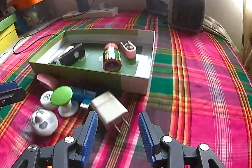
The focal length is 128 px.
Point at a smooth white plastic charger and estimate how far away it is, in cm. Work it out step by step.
Position in the image: (109, 107)
Endpoints: (98, 95), (120, 123)
Apparent span = √((120 - 98)² + (123 - 95)²) = 36 px
Real span ≈ 4.6 cm
Depth = focal length × real span / apparent span = 128 × 4.6 / 36 = 16.4 cm
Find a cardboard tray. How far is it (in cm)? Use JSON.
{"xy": [138, 78], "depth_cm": 16.4}
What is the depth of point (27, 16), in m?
0.493
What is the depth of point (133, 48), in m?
0.246
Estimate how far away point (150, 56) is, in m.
0.246
